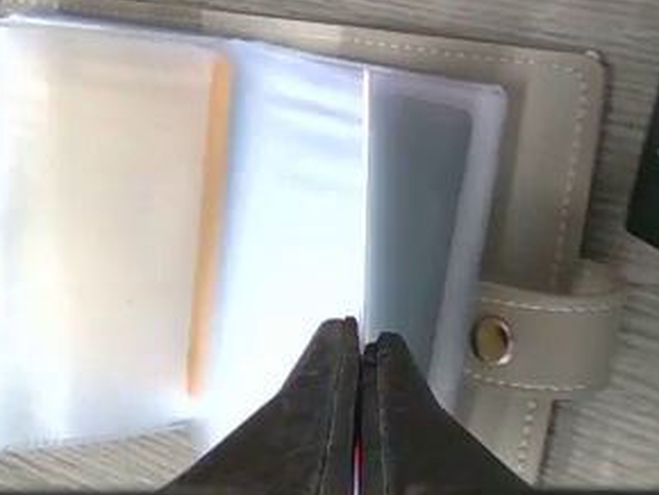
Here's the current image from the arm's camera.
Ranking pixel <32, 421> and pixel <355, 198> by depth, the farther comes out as pixel <32, 421>.
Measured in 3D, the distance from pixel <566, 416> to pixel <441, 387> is 31 mm.
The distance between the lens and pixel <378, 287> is 176 mm.
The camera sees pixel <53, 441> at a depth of 224 mm.
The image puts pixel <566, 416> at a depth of 194 mm.
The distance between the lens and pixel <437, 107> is 180 mm.
